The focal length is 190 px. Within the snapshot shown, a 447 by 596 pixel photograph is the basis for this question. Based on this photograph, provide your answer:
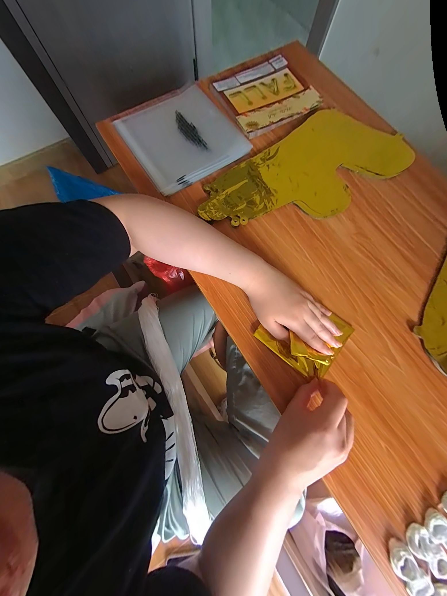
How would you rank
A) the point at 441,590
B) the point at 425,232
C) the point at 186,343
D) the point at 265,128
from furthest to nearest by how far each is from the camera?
the point at 186,343 > the point at 265,128 > the point at 425,232 > the point at 441,590

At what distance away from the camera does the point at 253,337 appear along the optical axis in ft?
1.000

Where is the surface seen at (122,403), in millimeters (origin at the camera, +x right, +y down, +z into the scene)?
(-152, 158, 285)

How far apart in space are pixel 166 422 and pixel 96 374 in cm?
22.3

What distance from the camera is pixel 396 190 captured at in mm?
374

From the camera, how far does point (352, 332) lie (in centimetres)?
30.7

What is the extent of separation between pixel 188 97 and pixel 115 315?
57.1 centimetres

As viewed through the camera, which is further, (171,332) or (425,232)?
(171,332)

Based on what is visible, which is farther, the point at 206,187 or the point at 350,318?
the point at 206,187

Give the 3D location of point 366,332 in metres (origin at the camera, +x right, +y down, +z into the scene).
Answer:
(0.235, 0.056, 0.312)

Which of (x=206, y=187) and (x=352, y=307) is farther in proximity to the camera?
(x=206, y=187)

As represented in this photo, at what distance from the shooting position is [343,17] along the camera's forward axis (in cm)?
52.1

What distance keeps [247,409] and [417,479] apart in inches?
11.30

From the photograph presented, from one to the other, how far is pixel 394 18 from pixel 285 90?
421 millimetres

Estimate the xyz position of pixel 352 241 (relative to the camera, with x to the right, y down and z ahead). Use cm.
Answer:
(23.9, -10.5, 35.2)

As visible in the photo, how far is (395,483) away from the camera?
0.851ft

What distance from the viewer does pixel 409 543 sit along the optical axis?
9.60 inches

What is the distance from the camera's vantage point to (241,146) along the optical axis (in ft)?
1.209

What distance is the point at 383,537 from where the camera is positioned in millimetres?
248

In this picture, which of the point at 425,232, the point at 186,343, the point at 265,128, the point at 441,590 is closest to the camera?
the point at 441,590

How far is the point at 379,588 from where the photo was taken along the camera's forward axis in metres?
0.633

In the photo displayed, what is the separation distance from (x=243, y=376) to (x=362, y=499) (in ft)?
0.920

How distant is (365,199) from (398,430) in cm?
39.8
